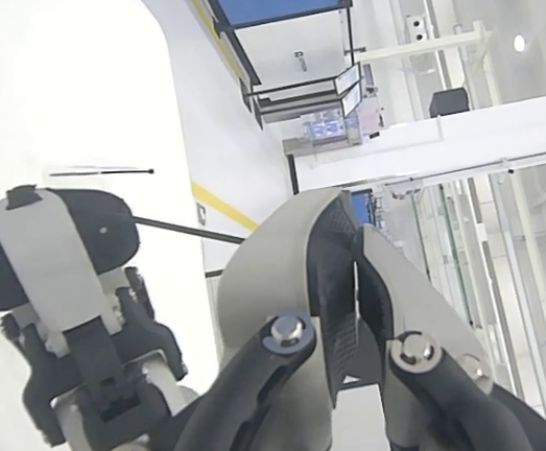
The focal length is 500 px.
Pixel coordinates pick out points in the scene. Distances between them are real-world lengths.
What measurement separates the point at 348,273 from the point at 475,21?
5.60 m

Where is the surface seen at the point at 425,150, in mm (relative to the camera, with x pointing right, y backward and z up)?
(1142, -3382, 557)

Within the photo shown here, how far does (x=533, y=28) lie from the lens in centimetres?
402.9

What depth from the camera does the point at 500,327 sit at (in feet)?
15.71

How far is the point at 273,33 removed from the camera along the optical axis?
3476 millimetres

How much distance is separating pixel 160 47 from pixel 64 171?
347mm

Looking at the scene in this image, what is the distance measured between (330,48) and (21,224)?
3829 millimetres

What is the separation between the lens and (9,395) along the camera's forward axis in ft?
1.10

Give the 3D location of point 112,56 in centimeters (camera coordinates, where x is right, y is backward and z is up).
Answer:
(-17.8, -57.4, 19.2)

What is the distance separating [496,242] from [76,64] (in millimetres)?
5198

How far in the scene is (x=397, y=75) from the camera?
4.97 m

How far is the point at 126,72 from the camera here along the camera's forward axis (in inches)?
23.67

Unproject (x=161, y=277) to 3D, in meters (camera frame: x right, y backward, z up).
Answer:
(-0.130, -0.597, -0.063)

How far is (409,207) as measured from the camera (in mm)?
5022

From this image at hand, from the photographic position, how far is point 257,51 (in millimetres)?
3651

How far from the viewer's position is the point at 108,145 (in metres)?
0.53

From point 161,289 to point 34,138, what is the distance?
234 millimetres
